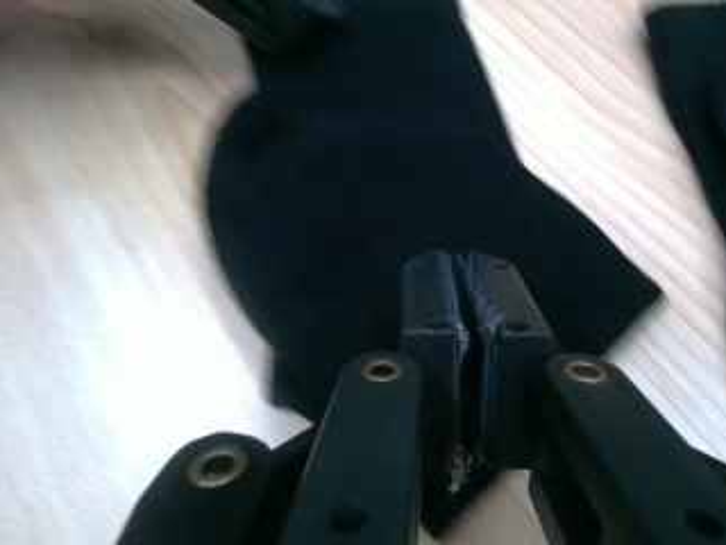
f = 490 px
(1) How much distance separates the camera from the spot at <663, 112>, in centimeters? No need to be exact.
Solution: 15 cm
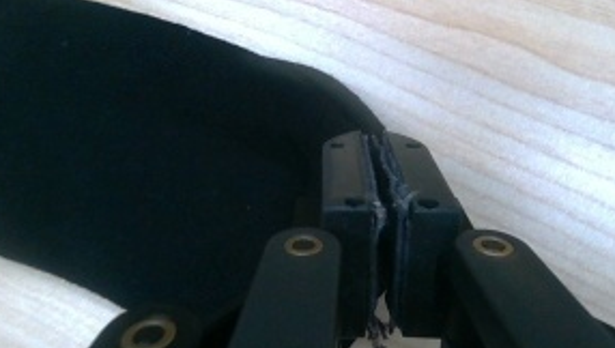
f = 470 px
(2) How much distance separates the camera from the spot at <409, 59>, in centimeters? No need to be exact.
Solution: 15 cm
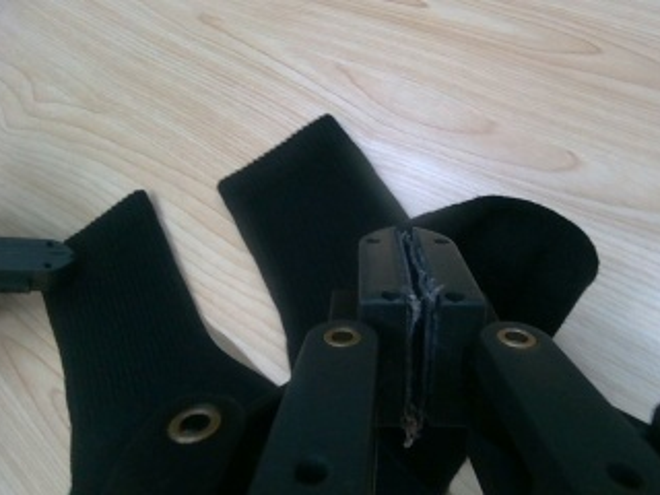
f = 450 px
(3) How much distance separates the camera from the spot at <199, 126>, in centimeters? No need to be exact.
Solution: 27 cm
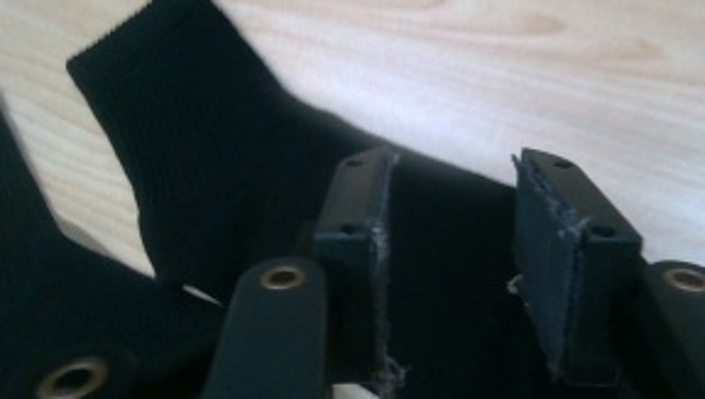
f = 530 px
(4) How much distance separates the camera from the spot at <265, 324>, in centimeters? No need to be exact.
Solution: 7 cm
